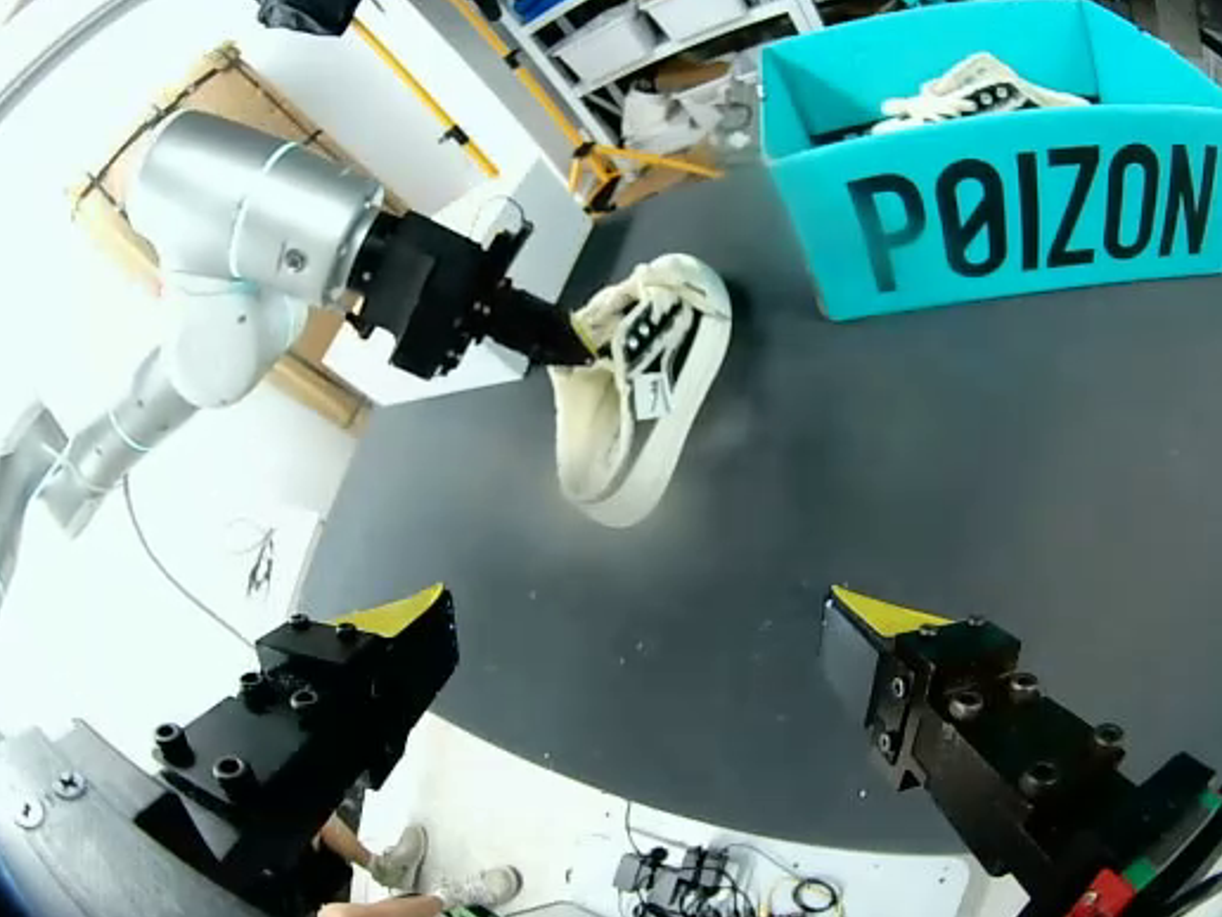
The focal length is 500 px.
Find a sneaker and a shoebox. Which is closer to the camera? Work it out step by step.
Sneaker: pixel (657, 328), depth ~ 39.4 cm
Shoebox: pixel (988, 204), depth ~ 24.6 cm
Depths: 24.6 < 39.4
Closer: shoebox
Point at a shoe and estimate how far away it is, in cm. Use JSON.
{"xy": [979, 86], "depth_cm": 29.6}
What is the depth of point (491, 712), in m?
0.357
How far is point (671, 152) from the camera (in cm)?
229.2
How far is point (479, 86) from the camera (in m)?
1.791
